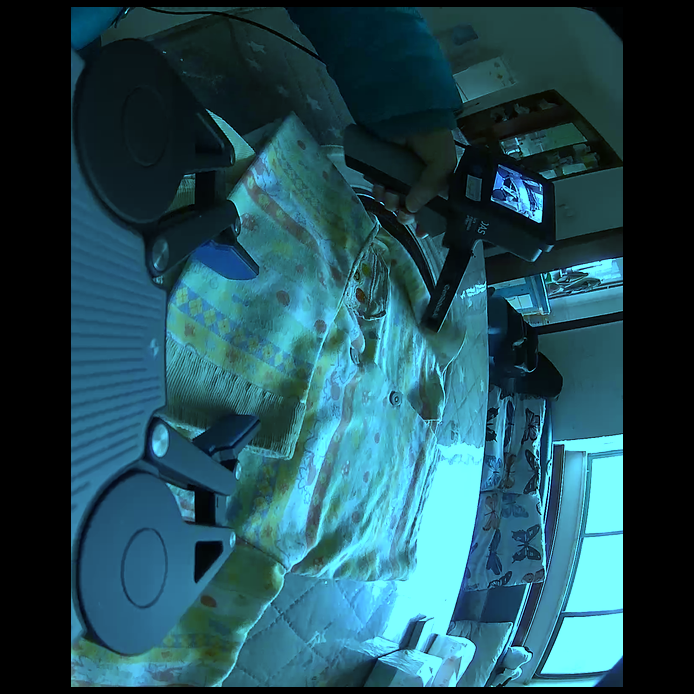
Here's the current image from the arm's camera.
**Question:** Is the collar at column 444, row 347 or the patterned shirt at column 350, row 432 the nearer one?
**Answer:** The patterned shirt

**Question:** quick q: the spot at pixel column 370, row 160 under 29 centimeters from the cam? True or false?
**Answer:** True

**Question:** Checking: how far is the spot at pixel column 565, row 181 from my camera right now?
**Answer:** 211.3 centimeters

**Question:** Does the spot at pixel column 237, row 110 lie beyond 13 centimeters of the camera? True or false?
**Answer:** True

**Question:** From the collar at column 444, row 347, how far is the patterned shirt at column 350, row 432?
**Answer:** 18.3 centimeters

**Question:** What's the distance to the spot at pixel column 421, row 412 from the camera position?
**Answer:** 31.2 centimeters

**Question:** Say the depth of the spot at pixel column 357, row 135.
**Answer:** 22.3 centimeters

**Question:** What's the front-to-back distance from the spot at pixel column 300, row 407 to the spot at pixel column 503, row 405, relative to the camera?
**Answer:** 137.2 centimeters

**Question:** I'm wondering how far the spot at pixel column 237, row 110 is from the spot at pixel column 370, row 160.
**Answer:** 11.8 centimeters

